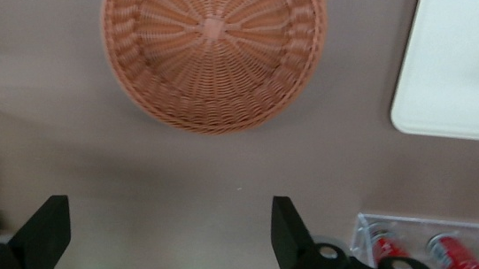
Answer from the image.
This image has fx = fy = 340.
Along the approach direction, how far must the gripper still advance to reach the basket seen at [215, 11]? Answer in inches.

It's 14 inches.

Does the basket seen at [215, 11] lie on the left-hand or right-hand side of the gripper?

Right, I think.

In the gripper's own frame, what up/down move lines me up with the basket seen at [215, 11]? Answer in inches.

Go 4 inches up.

